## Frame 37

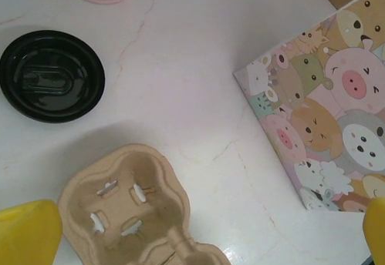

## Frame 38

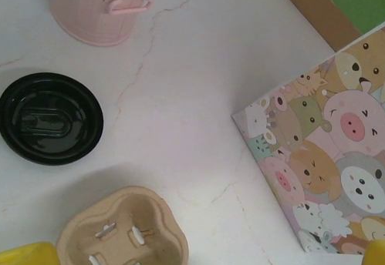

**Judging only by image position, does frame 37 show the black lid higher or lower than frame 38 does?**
Higher

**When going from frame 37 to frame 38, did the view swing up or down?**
Up

